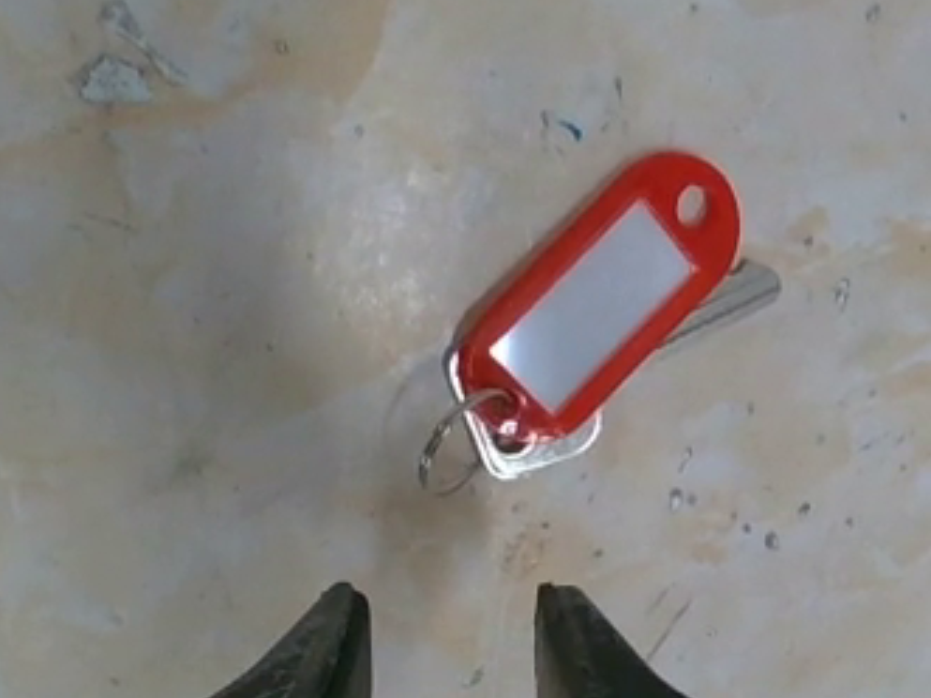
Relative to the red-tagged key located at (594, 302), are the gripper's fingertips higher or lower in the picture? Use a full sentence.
In the picture, the gripper's fingertips appear lower than the red-tagged key located at (594, 302).
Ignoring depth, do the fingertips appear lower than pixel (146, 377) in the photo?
Yes.
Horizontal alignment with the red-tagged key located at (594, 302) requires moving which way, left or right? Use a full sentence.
In this image, the red-tagged key located at (594, 302) sits on the gripper's right.
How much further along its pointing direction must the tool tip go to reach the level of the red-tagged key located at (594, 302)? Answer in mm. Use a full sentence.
The forward distance from the fingertips along the gripper's axis to the red-tagged key located at (594, 302) is 38 mm.
